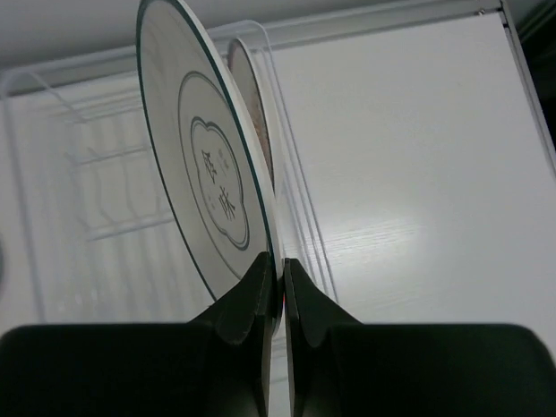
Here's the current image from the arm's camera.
Quick one: depth of point (318,191)? A rough figure will do.
509 mm
Quick one: depth of point (325,264)? A rough figure will do.
492 mm
Quick one: depth of point (380,285)? A rough figure will do.
489 mm
Quick one: depth of point (435,74)? A rough figure will do.
545 mm
Quick one: depth of point (90,118)? A rough figure will do.
523 mm
Quick one: depth of point (70,85)? A rough figure will do.
533 mm
How far off is point (67,97) from whoever took this picture? A rough figure will do.
529 mm
Checking: how far is point (90,118) from point (67,97)? A rough figure will do.
51 mm
